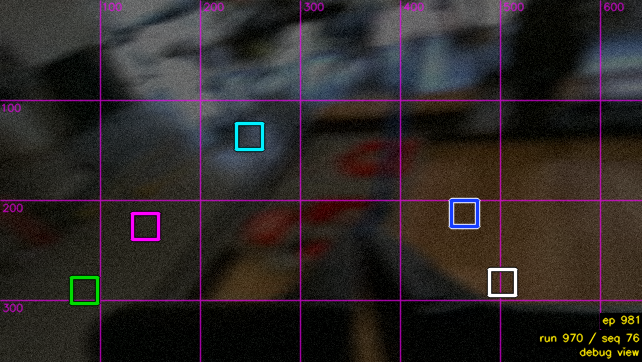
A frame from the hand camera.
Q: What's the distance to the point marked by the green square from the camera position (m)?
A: 1.92 meters.
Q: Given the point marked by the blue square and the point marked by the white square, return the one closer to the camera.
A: The point marked by the white square.
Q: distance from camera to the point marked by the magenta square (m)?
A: 2.26 meters.
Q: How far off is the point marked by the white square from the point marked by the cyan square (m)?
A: 2.75 meters.
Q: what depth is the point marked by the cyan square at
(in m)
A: 2.90 meters.
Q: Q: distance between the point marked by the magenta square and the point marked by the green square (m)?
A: 0.50 meters.
